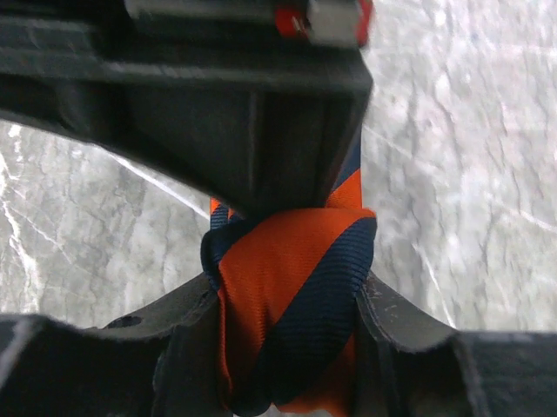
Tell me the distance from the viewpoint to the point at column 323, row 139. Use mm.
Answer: 90 mm or so.
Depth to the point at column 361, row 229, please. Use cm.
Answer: The point at column 361, row 229 sits about 11.0 cm away.
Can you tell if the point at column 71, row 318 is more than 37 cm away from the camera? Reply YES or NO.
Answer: NO
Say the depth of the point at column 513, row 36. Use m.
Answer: Depth: 0.178 m.
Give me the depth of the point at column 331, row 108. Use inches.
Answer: The depth is 3.2 in.
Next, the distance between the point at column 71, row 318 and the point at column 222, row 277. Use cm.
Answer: approx 9.9 cm
